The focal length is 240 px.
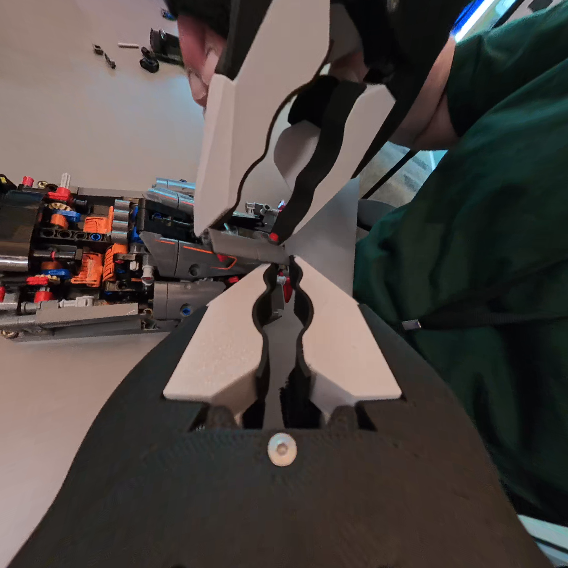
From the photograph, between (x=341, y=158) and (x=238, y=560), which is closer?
(x=238, y=560)

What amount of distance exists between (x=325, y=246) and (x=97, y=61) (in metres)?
0.328

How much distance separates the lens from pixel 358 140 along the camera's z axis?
0.120 metres

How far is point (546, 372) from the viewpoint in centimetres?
16.9

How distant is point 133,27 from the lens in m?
0.307

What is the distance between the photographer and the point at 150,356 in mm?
74

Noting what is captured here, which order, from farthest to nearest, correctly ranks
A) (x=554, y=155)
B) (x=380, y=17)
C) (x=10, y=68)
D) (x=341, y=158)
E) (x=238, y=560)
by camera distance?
(x=10, y=68)
(x=554, y=155)
(x=341, y=158)
(x=380, y=17)
(x=238, y=560)

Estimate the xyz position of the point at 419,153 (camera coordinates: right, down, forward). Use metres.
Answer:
(1.430, -1.374, 2.518)

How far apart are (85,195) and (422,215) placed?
0.322 m

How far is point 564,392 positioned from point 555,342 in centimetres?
3.3

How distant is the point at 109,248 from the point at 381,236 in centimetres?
28.3

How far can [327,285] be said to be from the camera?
0.106m

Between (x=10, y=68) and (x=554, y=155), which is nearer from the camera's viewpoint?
(x=554, y=155)

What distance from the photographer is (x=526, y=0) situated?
53.4 cm

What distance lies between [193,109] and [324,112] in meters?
0.263

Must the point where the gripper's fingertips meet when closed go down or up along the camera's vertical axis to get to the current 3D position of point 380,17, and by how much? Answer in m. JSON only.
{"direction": "up", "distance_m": 0.085}

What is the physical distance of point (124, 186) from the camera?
221mm

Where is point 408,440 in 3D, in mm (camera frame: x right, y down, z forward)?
(28, 35, 54)

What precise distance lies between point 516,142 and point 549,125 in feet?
0.065

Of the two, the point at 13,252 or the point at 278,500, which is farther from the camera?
the point at 13,252

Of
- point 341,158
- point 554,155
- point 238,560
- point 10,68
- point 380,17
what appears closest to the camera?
point 238,560

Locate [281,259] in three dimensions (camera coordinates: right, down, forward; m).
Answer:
(-0.002, -0.014, 0.131)

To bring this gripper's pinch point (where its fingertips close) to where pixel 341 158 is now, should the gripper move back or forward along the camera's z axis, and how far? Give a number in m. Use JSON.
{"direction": "back", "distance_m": 0.031}

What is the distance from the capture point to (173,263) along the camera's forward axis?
0.507ft

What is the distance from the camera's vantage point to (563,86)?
201mm

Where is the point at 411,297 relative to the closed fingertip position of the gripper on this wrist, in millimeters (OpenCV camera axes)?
(132, 29, 94)

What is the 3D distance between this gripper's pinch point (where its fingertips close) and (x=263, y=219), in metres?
0.071
